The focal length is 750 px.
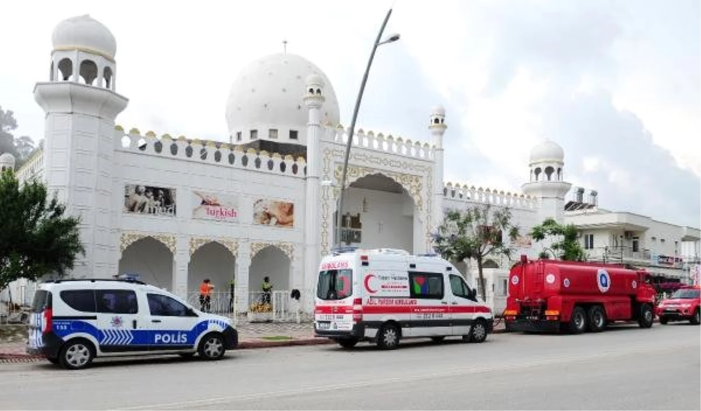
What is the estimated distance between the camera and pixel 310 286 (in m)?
28.5

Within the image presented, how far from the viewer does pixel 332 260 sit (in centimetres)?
1889

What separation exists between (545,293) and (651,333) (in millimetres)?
3486

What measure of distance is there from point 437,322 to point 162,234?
10.5 m

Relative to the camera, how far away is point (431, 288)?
19.5 m

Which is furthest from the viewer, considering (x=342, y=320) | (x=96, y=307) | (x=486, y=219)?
(x=486, y=219)

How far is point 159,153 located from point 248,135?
32.5ft

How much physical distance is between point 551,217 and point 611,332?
43.7 ft

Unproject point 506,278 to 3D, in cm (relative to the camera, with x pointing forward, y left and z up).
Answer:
(3222, -675, -314)

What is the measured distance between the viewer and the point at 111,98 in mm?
23438

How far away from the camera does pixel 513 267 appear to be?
25125mm

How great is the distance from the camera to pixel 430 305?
63.4ft

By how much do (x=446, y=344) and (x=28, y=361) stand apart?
33.7ft

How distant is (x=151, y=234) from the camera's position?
24766mm

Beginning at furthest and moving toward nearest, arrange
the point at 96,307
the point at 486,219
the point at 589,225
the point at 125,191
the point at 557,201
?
the point at 589,225 > the point at 557,201 > the point at 486,219 > the point at 125,191 > the point at 96,307

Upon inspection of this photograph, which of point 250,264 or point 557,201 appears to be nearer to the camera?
point 250,264

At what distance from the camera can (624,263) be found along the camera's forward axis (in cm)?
4931

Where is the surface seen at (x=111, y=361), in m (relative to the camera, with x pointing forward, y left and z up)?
(15.30, 4.90, -3.20)

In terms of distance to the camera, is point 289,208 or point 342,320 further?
point 289,208

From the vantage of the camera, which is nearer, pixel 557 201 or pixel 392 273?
pixel 392 273

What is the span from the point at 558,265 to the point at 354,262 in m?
8.61

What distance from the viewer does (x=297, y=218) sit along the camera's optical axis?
28.7 metres

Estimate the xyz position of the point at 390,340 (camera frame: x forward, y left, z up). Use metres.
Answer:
(18.45, -0.99, -3.34)
